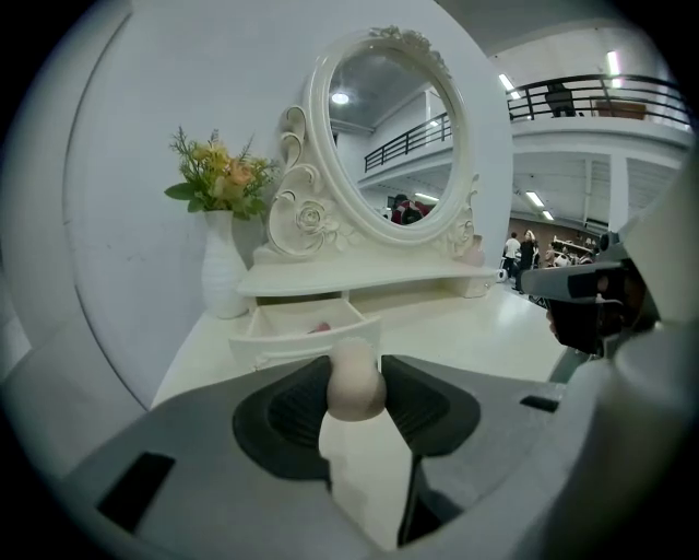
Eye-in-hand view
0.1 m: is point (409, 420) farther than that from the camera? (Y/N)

N

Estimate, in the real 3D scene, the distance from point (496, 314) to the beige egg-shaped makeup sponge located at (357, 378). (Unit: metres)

0.487 m

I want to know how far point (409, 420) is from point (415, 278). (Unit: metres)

0.298 m

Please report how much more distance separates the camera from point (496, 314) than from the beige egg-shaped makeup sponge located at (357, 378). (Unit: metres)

0.279 m

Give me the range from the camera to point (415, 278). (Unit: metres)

0.332 m

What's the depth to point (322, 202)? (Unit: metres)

0.323 m

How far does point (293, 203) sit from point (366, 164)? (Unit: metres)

6.702 m

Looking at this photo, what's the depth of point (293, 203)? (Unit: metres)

0.305 m

